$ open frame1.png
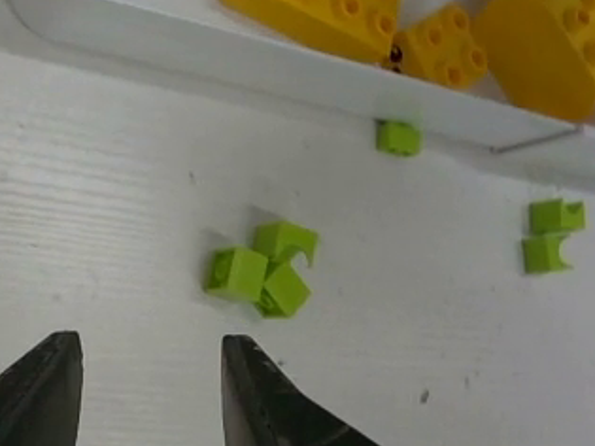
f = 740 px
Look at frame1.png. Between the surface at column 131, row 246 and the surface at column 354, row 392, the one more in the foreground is the surface at column 131, row 246.
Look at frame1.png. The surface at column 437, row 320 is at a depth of 0.312 m.
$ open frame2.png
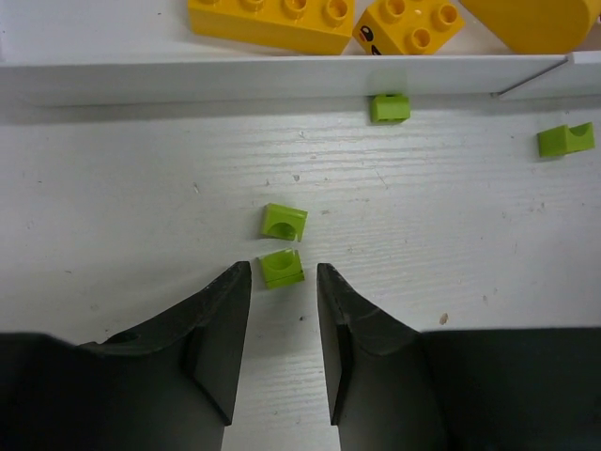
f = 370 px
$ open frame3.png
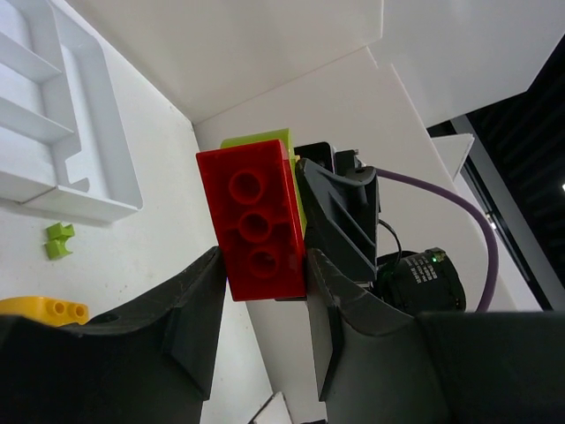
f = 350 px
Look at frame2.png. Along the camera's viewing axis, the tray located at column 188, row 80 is 0.131 m out.
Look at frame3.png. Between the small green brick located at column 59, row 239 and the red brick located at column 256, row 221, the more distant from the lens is the small green brick.
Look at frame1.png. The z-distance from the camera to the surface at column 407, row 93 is 0.274 m.
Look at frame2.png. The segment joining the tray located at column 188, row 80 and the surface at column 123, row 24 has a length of 0.046 m.
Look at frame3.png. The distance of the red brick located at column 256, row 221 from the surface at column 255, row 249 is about 0.011 m.
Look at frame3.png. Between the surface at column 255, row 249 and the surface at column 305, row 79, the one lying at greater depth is the surface at column 305, row 79.
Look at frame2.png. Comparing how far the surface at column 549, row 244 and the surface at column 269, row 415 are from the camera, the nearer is the surface at column 269, row 415.
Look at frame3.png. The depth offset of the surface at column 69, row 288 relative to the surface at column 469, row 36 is -0.727 m.
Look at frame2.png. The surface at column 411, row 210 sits 0.174 m from the camera.
